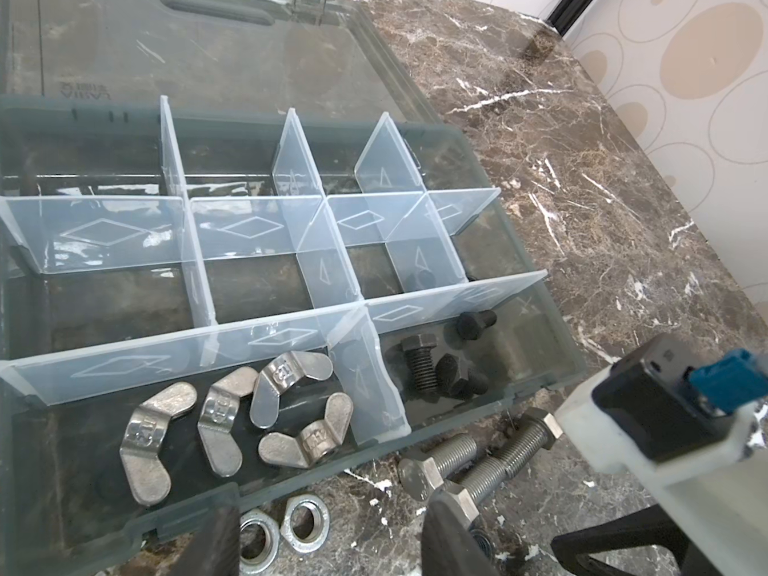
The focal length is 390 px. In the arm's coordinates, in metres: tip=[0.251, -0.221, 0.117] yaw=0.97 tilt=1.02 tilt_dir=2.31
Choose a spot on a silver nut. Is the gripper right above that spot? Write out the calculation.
Silver nut: pixel (312, 541)
Where the gripper would land: (243, 535)
Error right in the image ≈ 0.031 m
Error up in the image ≈ -0.002 m
Image right, in the arm's axes = (cos(yaw), sin(yaw)) = (cos(0.97), sin(0.97)) = (0.565, 0.825)
Image up, in the arm's axes = (-sin(yaw), cos(yaw)) = (-0.825, 0.565)
Move = error right × image right + error up × image up = 0.031 × (0.565, 0.825) + (-0.002) × (-0.825, 0.565) = (0.019, 0.024) m
Goal = tip + move = (0.251, -0.221) + (0.019, 0.024) = (0.270, -0.197) m
Length of the move = √(0.019² + 0.024²) = 0.031 m
Lined up (within 0.02 m)? 0.031 ≥ 0.02, so no
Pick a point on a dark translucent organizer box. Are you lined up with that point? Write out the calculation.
Dark translucent organizer box: pixel (232, 222)
Where the gripper would land: (243, 535)
Error right in the image ≈ -0.028 m
Error up in the image ≈ 0.138 m
Image right, in the arm's axes = (cos(yaw), sin(yaw)) = (cos(0.97), sin(0.97)) = (0.565, 0.825)
Image up, in the arm's axes = (-sin(yaw), cos(yaw)) = (-0.825, 0.565)
Move = error right × image right + error up × image up = -0.028 × (0.565, 0.825) + 0.138 × (-0.825, 0.565) = (-0.130, 0.055) m
Goal = tip + move = (0.251, -0.221) + (-0.130, 0.055) = (0.121, -0.166) m
Length of the move = √((-0.130)² + 0.055²) = 0.141 m
Lined up (within 0.02 m)? 0.141 ≥ 0.02, so no
